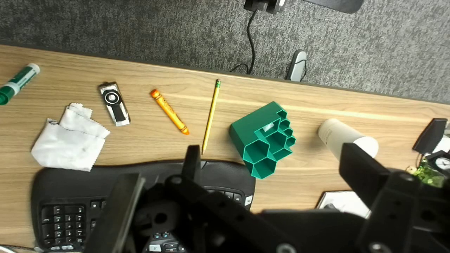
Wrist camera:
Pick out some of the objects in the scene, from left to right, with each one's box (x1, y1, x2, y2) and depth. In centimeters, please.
- green marker: [0, 63, 40, 105], 33.0 cm
- white cloth: [31, 103, 110, 171], 47.3 cm
- black keyboard: [31, 161, 255, 252], 50.5 cm
- orange crayon: [150, 89, 189, 135], 45.6 cm
- green pen holder: [229, 102, 296, 179], 48.1 cm
- white cup: [318, 118, 379, 160], 54.9 cm

